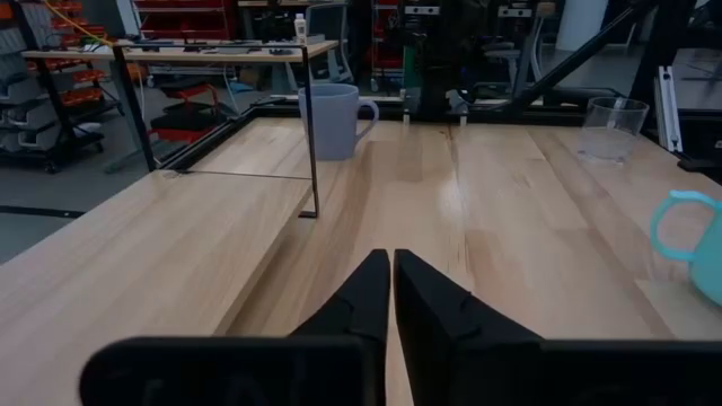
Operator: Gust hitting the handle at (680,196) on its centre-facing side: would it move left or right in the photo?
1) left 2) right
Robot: 2
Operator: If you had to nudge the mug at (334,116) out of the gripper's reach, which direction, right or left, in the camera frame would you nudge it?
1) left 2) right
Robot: 1
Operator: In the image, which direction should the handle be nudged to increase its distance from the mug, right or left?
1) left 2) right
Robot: 2
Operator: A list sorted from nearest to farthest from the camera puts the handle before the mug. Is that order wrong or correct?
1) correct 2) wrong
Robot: 1
